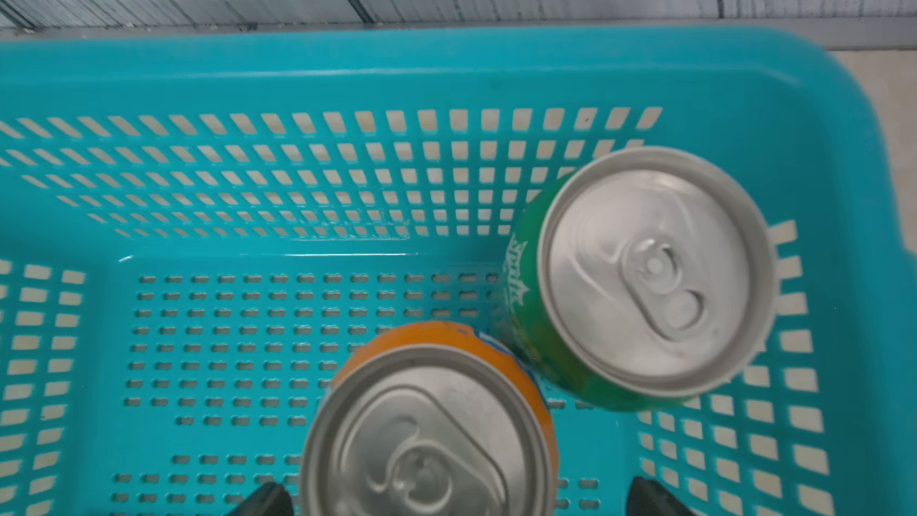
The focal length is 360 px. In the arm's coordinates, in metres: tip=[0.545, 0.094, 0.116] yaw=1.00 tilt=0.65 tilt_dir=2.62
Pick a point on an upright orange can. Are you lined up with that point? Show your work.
Upright orange can: at (426, 457)
Where the gripper would land, going straight down: (463, 488)
Error right in the image ≈ -0.008 m
Error up in the image ≈ 0.012 m
Image right, in the arm's axes = (cos(yaw), sin(yaw)) = (cos(1.00), sin(1.00)) = (0.540, 0.841)
Image up, in the arm's axes = (-sin(yaw), cos(yaw)) = (-0.841, 0.540)
Move = error right × image right + error up × image up = -0.008 × (0.540, 0.841) + 0.012 × (-0.841, 0.540) = (-0.014, 0.000) m
New position = tip + move = (0.545, 0.094) + (-0.014, 0.000) = (0.531, 0.094) m
Distance to move = √((-0.014)² + 0.000²) = 0.014 m
Lined up (within 0.02 m)? 0.014 < 0.02, so yes
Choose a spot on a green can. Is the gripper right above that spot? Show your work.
Green can: at (645, 272)
Where the gripper would land, going straight down: (463, 488)
Error right in the image ≈ 0.043 m
Error up in the image ≈ 0.050 m
Image right, in the arm's axes = (cos(yaw), sin(yaw)) = (cos(1.00), sin(1.00)) = (0.540, 0.841)
Image up, in the arm's axes = (-sin(yaw), cos(yaw)) = (-0.841, 0.540)
Move = error right × image right + error up × image up = 0.043 × (0.540, 0.841) + 0.050 × (-0.841, 0.540) = (-0.019, 0.063) m
New position = tip + move = (0.545, 0.094) + (-0.019, 0.063) = (0.526, 0.157) m
Distance to move = √((-0.019)² + 0.063²) = 0.066 m
Lined up (within 0.02 m)? 0.066 ≥ 0.02, so no
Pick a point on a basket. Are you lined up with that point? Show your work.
Basket: at (398, 65)
Where the gripper would land, going straight down: (463, 488)
Error right in the image ≈ -0.021 m
Error up in the image ≈ 0.115 m
Image right, in the arm's axes = (cos(yaw), sin(yaw)) = (cos(1.00), sin(1.00)) = (0.540, 0.841)
Image up, in the arm's axes = (-sin(yaw), cos(yaw)) = (-0.841, 0.540)
Move = error right × image right + error up × image up = -0.021 × (0.540, 0.841) + 0.115 × (-0.841, 0.540) = (-0.108, 0.044) m
New position = tip + move = (0.545, 0.094) + (-0.108, 0.044) = (0.437, 0.138) m
Distance to move = √((-0.108)² + 0.044²) = 0.117 m
Lined up (within 0.02 m)? 0.117 ≥ 0.02, so no
